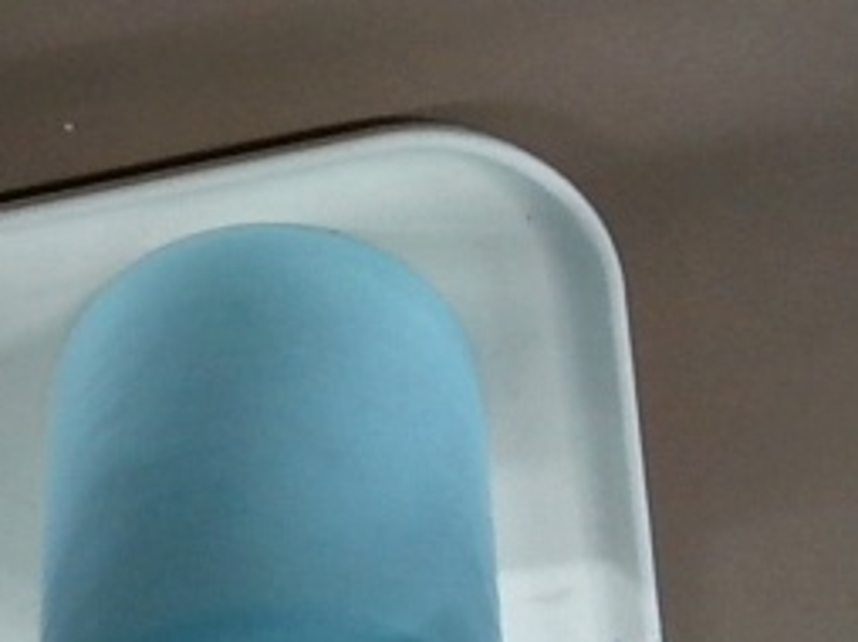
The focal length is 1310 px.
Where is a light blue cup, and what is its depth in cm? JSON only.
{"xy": [275, 640], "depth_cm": 13.8}
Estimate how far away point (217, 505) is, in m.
0.16
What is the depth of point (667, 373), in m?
0.24
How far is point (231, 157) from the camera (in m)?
0.22
